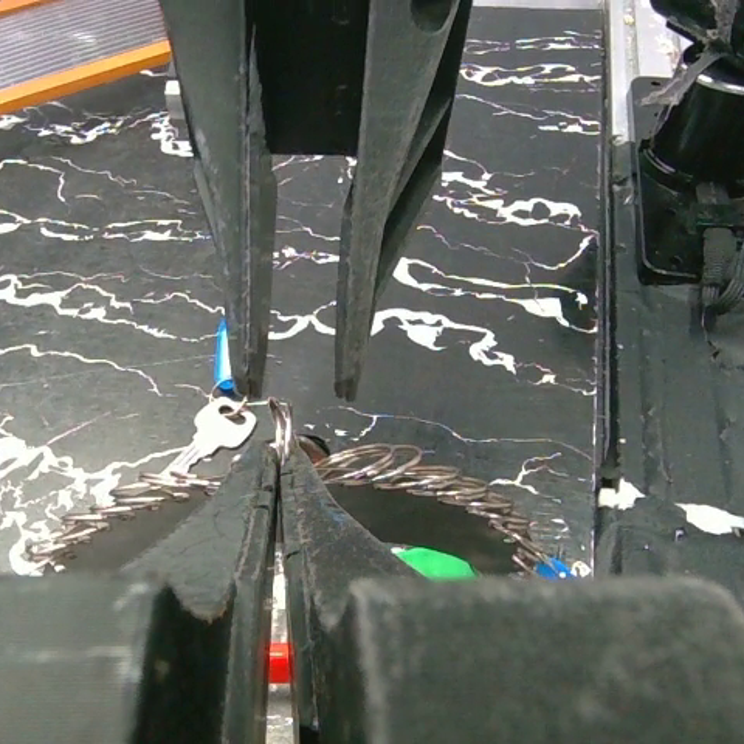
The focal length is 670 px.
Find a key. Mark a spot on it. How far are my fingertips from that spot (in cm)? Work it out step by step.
Where the fingertips would meet: pixel (277, 458), depth ~ 14.9 cm
Key: pixel (225, 422), depth ~ 29.4 cm
Forward = object depth - fingertip depth = 29.4 - 14.9 = 14.5 cm
Right of the fingertips ~ -2.5 cm
Down from the fingertips ~ 0.1 cm
Total distance = sqrt(forward**2 + right**2 + down**2) = sqrt(14.5**2 + (-2.5)**2 + 0.1**2) = 14.7 cm
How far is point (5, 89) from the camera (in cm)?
46.3
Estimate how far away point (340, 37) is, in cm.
15.9
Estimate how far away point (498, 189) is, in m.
0.389
